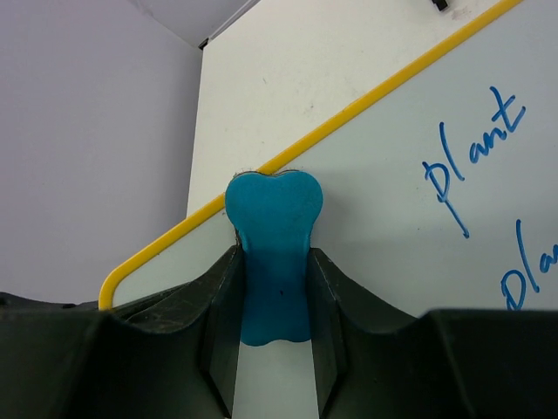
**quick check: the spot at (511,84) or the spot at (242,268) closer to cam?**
the spot at (242,268)

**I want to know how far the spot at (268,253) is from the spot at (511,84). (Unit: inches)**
approx. 6.1 inches

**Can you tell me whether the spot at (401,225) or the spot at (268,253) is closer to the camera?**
the spot at (268,253)

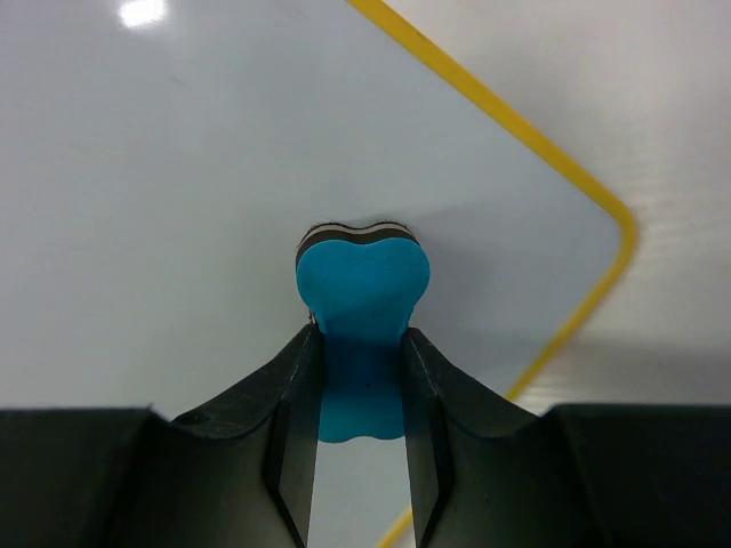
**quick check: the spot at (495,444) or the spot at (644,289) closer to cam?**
the spot at (495,444)

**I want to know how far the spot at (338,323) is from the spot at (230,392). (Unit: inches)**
approx. 1.9 inches

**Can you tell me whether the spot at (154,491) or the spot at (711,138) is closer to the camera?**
the spot at (154,491)

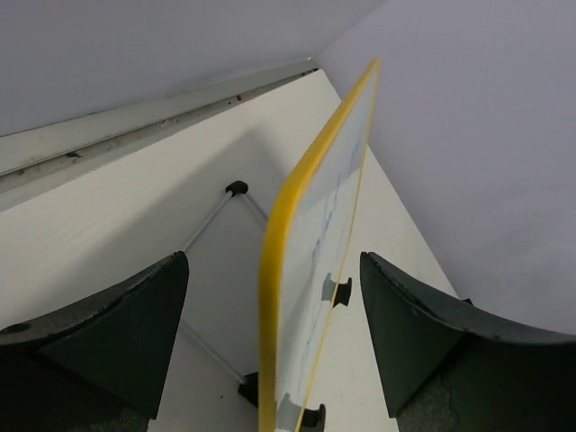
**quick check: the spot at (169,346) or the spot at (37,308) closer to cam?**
the spot at (169,346)

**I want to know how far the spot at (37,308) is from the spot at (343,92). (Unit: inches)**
approx. 29.6 inches

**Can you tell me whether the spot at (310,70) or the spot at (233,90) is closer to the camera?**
the spot at (233,90)

